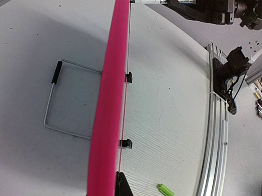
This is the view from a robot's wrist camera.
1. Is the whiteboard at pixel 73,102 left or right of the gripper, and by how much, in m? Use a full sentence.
In the left-right direction, the whiteboard at pixel 73,102 is displaced from the claw by 0.075 meters to the left.
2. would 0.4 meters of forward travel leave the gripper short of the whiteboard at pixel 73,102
No.
